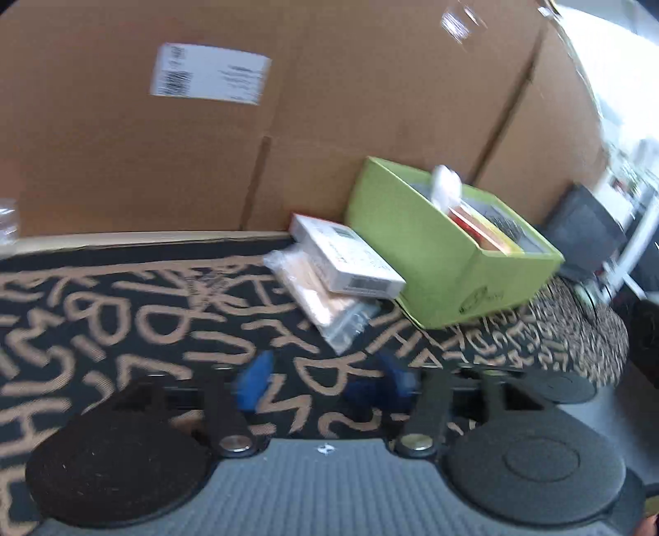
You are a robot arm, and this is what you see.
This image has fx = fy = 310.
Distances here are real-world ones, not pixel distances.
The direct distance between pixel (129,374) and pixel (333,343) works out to 5.0 inches.
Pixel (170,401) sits 3.1 inches from the camera.
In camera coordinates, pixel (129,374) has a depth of 5.0 inches.
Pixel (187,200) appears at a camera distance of 9.3 inches.
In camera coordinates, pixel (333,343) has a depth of 7.9 inches.
